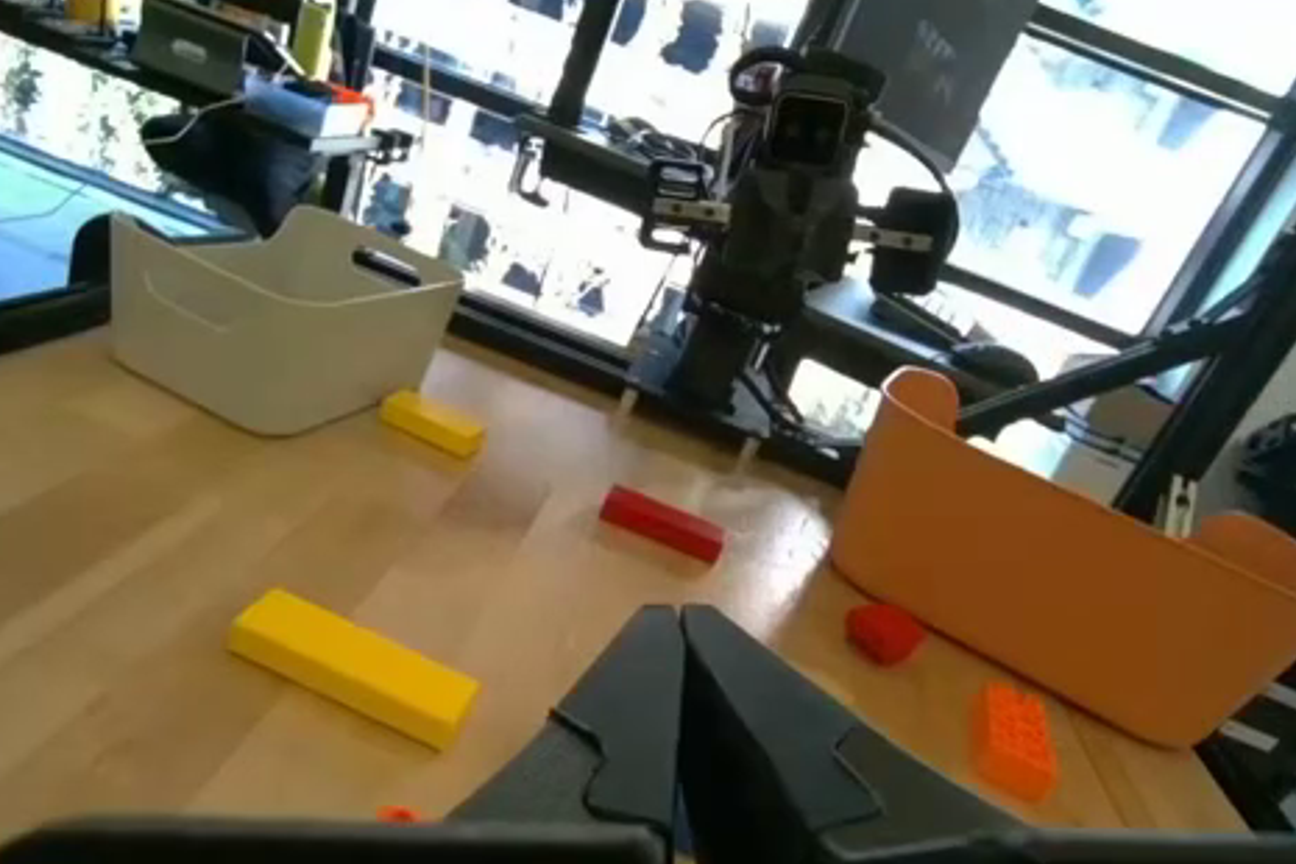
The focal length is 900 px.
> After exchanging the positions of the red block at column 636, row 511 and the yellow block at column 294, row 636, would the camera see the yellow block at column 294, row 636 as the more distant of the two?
Yes
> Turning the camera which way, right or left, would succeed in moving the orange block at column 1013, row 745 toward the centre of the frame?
Right
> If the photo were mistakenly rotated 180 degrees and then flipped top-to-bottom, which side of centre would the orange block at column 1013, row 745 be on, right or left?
Left
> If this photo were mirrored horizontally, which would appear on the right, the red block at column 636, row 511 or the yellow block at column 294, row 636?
The yellow block
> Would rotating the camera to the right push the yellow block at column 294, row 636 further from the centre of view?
Yes
